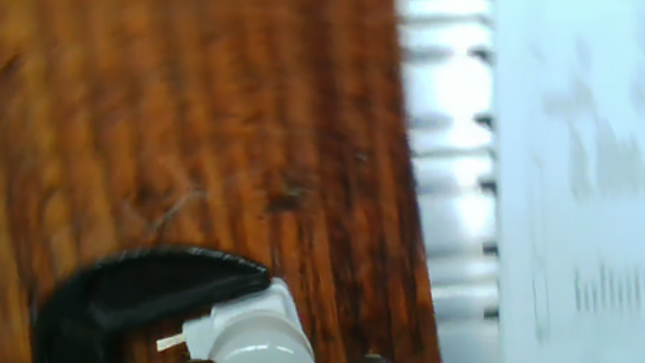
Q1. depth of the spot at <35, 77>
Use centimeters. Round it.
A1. 36 cm.

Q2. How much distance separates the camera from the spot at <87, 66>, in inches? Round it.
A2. 14 in.

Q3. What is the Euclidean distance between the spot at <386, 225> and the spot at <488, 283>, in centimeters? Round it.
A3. 7 cm.

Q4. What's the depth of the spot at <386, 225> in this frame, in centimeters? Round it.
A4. 38 cm.

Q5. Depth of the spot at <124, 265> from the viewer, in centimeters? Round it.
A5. 36 cm.

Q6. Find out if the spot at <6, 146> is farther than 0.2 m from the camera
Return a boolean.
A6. True

